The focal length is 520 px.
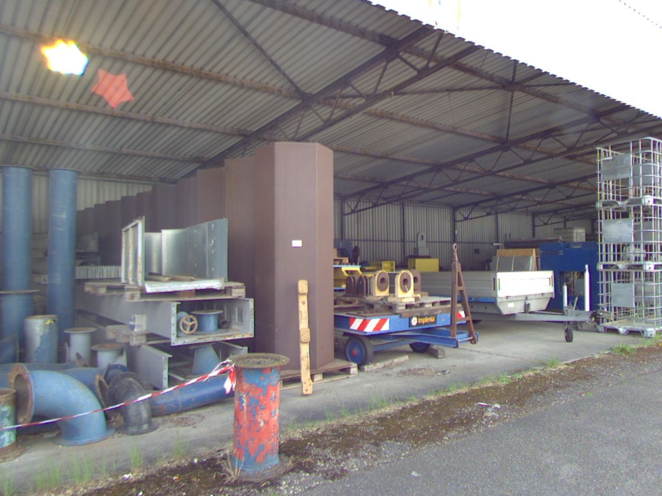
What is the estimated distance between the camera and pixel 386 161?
18228 millimetres

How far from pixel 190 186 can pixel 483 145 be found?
38.0 ft

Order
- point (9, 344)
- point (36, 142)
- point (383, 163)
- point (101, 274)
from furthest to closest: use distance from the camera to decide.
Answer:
point (383, 163), point (36, 142), point (101, 274), point (9, 344)

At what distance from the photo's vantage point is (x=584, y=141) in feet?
57.3

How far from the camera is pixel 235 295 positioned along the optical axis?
18.4ft

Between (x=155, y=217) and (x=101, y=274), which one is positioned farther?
(x=155, y=217)

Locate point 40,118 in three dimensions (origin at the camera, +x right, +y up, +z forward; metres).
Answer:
(-6.76, 2.90, 12.38)

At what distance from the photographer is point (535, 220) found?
105 ft

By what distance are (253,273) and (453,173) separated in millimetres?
15739

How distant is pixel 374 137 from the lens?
1552cm

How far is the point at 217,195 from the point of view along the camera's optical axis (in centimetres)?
762

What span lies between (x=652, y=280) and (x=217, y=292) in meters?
8.64

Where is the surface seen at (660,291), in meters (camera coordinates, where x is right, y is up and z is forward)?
(6.39, -0.82, 9.99)

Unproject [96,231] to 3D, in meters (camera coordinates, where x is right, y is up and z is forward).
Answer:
(-4.83, 0.33, 10.94)

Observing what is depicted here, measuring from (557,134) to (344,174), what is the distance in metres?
7.41

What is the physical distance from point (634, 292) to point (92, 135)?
526 inches

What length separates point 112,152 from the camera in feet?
50.0

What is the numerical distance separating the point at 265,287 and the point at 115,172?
13109mm

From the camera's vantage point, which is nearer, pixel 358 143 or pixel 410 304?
pixel 410 304

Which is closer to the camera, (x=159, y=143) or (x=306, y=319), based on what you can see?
(x=306, y=319)

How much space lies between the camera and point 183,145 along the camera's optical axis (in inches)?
589

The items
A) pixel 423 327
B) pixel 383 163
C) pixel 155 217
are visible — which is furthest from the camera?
pixel 383 163

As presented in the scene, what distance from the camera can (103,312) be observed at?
734 centimetres
